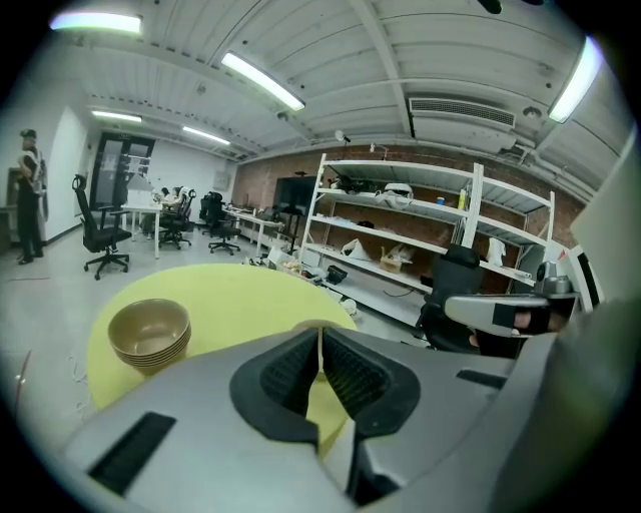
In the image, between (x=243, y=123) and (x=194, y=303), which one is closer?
(x=194, y=303)

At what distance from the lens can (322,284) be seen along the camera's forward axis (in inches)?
86.50

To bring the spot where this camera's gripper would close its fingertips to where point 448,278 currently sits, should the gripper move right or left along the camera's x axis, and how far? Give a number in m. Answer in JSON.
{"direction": "right", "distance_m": 1.220}

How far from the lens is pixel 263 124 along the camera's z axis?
2.98m

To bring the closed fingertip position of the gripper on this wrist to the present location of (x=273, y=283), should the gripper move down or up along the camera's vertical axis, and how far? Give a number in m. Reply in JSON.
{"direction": "down", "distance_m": 0.053}

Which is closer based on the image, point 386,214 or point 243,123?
point 386,214

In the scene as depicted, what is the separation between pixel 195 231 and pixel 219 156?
317.4 cm

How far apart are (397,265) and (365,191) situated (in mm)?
1020

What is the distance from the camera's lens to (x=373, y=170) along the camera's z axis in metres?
2.02

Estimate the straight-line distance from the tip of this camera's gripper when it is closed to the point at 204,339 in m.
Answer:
0.28

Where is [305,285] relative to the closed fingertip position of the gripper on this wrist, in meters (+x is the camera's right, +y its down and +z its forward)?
(-0.054, 0.067, 0.458)

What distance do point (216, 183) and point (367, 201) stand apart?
5.84m

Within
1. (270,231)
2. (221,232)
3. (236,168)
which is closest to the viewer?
(221,232)

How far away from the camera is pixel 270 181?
414.5cm

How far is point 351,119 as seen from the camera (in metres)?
2.36

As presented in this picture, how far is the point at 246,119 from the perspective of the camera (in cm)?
274.7

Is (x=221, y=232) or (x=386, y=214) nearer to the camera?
(x=386, y=214)

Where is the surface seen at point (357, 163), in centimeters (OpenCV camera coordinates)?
(54.8, -126.5, 193.2)

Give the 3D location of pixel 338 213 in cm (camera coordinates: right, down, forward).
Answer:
(37.9, -75.6, 283.7)

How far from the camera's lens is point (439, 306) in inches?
33.80

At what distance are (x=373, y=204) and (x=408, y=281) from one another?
1378mm

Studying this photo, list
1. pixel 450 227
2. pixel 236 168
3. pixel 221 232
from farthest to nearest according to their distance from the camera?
pixel 236 168 > pixel 221 232 > pixel 450 227

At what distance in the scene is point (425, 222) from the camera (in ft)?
6.58

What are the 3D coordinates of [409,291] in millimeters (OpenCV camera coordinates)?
(1437, 596, 2163)

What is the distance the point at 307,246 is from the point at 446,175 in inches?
85.04

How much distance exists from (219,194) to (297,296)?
3542 millimetres

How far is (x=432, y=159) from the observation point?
74.58 inches
